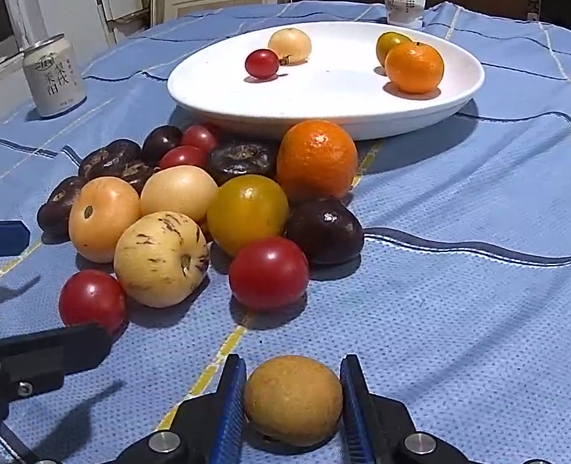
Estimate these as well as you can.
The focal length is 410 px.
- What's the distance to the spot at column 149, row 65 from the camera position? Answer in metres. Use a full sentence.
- Seen from the camera, the spot at column 149, row 65 lies at a depth of 0.480 metres.
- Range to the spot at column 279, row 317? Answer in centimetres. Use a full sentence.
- From the lens, the spot at column 279, row 317 is about 16.1 centimetres away.
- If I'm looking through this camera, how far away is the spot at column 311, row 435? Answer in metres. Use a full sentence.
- In this image, the depth of the spot at column 311, row 435 is roughly 0.105 metres.
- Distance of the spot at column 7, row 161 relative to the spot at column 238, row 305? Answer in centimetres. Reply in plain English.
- Straight-line distance, the spot at column 238, row 305 to the spot at column 7, row 161: 32.8 centimetres.
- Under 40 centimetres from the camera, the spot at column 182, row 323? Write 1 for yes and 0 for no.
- 1
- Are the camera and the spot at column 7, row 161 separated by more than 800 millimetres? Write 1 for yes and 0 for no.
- 0
